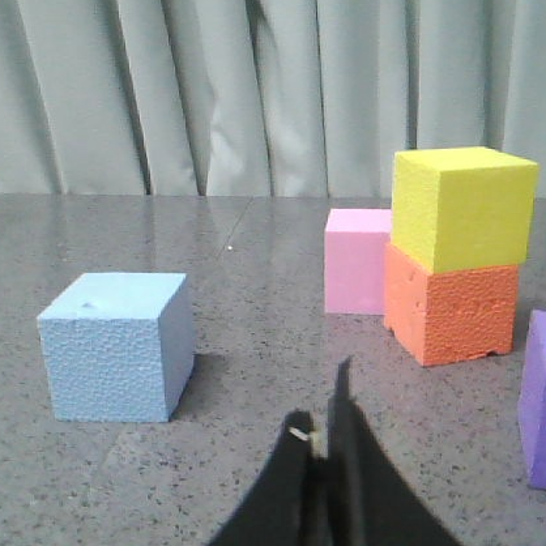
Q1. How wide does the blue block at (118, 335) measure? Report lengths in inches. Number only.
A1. 3.3

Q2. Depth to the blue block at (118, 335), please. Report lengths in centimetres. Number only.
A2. 31.7

